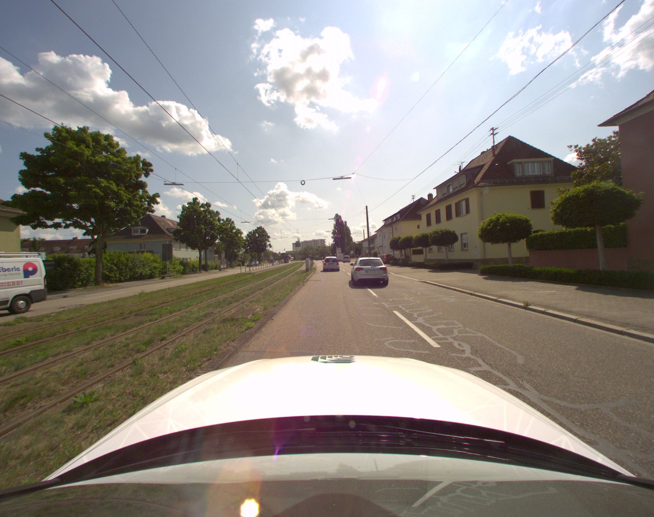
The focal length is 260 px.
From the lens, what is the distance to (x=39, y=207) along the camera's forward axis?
704 inches

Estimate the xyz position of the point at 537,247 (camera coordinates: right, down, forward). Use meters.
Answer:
(12.69, -0.62, 15.73)

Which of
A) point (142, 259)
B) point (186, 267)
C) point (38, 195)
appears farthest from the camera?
point (186, 267)

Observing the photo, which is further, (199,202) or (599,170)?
(199,202)

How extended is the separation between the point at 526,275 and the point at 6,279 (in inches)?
844

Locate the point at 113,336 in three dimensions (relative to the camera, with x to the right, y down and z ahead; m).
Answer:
(-4.81, 1.72, 5.99)

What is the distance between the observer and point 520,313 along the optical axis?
21.5 feet

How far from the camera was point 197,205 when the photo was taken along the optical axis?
1724 inches

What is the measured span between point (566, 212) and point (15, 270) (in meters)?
21.3

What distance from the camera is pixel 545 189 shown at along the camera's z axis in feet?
70.7

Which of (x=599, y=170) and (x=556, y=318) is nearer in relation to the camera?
(x=556, y=318)

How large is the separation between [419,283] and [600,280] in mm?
6767

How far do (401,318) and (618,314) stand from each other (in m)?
4.55

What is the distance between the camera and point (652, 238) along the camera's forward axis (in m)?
10.2

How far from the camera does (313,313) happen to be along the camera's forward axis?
282 inches

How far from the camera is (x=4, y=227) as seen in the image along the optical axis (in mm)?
21450

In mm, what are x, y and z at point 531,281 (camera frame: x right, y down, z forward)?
(8935, 972, 11430)

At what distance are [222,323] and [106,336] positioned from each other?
240 cm

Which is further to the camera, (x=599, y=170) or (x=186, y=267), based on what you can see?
(x=186, y=267)

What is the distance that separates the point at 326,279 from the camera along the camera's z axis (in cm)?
1724

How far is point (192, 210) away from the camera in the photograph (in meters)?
40.5

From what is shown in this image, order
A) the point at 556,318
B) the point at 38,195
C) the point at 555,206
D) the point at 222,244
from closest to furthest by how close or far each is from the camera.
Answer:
the point at 556,318, the point at 555,206, the point at 38,195, the point at 222,244

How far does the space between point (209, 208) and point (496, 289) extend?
43.4m
